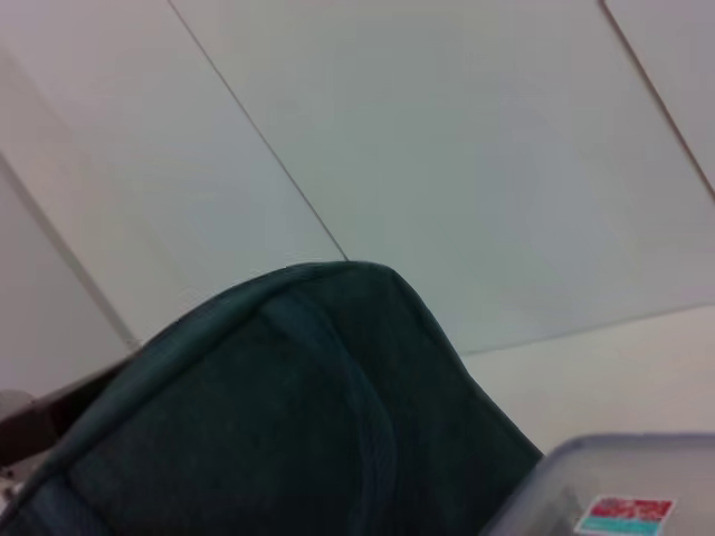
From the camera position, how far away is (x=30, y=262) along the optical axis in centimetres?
130.1

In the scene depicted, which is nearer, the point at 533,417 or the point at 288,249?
the point at 533,417

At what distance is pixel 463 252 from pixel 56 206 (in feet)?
2.88

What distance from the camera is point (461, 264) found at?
645mm

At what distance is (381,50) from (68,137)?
0.65 metres

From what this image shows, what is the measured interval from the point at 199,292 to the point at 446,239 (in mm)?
519

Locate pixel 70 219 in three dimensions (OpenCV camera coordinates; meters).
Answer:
(-0.523, -0.091, 1.213)

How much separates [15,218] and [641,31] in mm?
1207

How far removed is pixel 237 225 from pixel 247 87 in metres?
0.21

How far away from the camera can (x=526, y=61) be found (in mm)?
494

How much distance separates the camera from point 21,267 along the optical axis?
1.29m

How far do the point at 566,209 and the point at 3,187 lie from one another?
3.735 feet

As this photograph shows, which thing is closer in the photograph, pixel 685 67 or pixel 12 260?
pixel 685 67

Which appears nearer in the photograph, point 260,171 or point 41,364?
point 260,171

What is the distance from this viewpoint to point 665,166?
1.547 feet

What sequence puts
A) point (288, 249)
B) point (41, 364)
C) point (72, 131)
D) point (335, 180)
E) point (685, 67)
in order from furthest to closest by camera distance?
point (41, 364)
point (72, 131)
point (288, 249)
point (335, 180)
point (685, 67)

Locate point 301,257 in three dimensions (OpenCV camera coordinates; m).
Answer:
(-0.076, -0.016, 0.804)

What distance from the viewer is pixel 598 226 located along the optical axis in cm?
53.0

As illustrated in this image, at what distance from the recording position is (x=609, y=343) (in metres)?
0.56

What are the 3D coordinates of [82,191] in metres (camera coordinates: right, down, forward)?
(-0.459, -0.129, 1.108)

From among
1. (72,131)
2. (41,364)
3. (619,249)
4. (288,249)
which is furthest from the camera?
(41,364)

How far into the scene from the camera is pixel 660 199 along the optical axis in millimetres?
486

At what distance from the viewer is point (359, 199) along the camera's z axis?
0.69 meters
